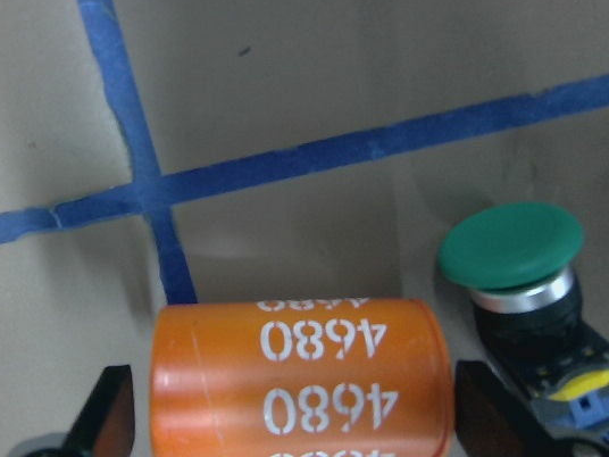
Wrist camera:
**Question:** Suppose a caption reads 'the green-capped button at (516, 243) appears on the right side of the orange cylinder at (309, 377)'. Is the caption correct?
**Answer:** yes

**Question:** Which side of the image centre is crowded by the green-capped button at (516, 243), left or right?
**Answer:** right

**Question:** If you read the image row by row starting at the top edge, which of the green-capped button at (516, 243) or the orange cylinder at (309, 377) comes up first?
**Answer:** the green-capped button

